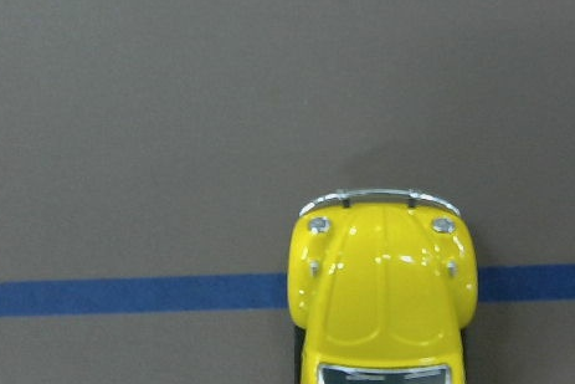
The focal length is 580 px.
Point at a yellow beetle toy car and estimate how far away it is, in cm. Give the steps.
Position in the image: (381, 275)
Endpoints: (288, 297), (476, 297)
Size in the image = 476 - 288 = 188 px
True size ~ 4.5 cm
Depth = focal length * true size / size in the image = 580 * 4.5 / 188 = 13.9 cm
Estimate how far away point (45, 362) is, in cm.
16.8
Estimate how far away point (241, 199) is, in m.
0.172
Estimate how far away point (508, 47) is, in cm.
17.5
